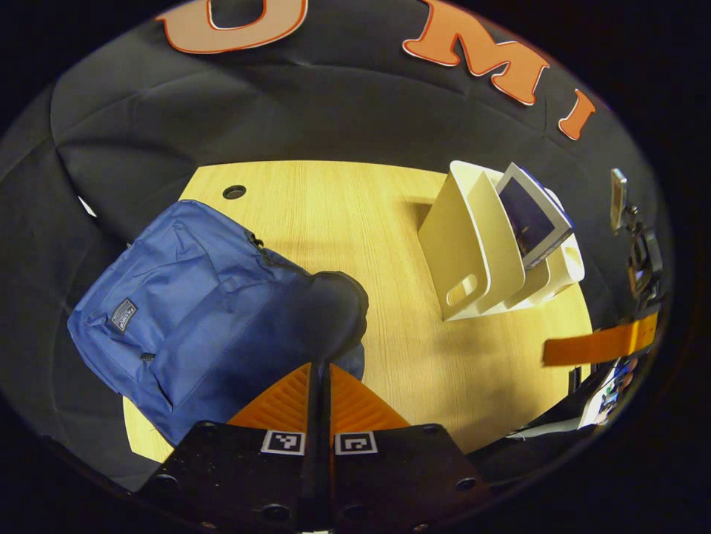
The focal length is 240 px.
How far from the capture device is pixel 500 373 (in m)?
0.35

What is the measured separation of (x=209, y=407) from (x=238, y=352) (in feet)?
0.31

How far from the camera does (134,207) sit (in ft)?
1.47

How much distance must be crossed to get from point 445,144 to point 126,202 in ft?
3.08

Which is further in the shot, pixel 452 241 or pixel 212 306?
pixel 452 241

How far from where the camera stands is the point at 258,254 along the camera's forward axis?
30.9 cm

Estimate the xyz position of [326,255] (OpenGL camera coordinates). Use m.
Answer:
(-0.051, 0.024, -0.423)

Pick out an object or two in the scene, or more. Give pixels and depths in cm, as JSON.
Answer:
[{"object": "cream bookshelf", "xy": [475, 248], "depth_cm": 30.9}, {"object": "blue schoolbag", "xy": [189, 311], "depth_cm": 23.6}]

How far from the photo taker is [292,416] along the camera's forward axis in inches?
3.20

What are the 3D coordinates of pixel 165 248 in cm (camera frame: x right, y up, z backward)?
(-26.4, 3.2, -25.4)

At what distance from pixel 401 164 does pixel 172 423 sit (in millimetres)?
823

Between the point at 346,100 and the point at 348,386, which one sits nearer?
the point at 348,386

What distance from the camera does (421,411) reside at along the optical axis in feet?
0.96

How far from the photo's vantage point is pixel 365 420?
0.08 m

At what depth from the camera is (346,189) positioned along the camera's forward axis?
1.785 feet

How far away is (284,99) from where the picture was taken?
14.89 inches

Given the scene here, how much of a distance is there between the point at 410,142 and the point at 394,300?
0.48 metres

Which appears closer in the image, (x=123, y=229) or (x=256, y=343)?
(x=256, y=343)
